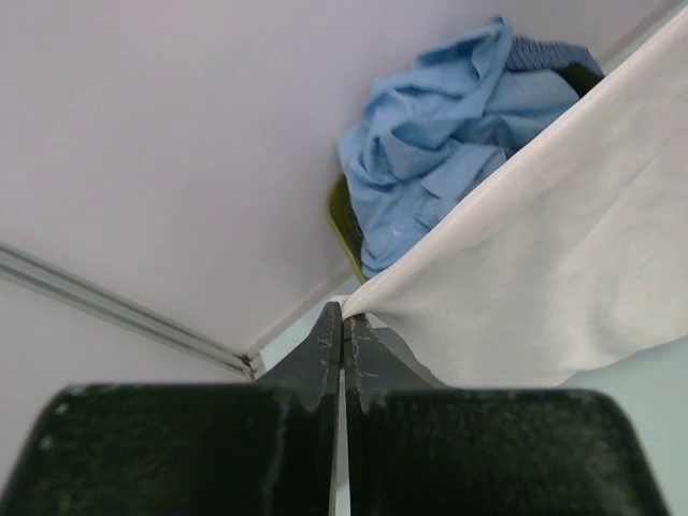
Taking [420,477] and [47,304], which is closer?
[420,477]

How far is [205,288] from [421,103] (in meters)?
0.447

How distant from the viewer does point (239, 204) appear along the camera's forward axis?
2.078 ft

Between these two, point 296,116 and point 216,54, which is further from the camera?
point 296,116

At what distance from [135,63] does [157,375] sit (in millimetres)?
426

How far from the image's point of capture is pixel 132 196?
562 millimetres

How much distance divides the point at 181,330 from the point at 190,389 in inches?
29.75

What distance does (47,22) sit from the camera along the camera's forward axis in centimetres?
42.1

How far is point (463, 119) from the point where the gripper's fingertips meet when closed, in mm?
460

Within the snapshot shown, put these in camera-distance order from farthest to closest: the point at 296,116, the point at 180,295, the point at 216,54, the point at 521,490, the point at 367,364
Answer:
the point at 180,295, the point at 296,116, the point at 216,54, the point at 367,364, the point at 521,490

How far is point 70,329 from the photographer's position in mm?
544

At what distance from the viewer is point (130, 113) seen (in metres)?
0.501

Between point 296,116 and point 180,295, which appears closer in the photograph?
point 296,116

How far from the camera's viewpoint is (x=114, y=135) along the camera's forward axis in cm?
50.9

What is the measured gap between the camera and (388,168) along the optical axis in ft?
1.792

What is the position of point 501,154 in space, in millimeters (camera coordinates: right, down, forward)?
(202, -141, 551)

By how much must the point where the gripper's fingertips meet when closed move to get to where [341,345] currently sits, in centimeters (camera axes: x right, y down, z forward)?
(0.0, 0.3, -4.7)

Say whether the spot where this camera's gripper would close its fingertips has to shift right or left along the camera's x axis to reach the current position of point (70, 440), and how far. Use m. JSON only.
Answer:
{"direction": "left", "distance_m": 0.019}

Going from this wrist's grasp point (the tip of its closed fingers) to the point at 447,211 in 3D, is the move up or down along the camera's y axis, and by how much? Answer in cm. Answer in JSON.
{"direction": "up", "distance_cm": 7.8}

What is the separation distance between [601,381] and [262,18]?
1.923ft

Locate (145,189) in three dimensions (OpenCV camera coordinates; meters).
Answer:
(-0.273, -0.097, 0.564)

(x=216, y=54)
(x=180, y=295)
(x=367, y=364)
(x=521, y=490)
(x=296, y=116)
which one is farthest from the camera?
(x=180, y=295)

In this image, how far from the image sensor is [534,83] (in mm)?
550

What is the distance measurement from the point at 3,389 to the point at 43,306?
13.7cm

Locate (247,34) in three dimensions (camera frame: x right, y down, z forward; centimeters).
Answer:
(-12.0, -27.2, 50.0)

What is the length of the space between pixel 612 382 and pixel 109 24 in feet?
2.251

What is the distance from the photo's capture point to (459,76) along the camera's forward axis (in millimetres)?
561
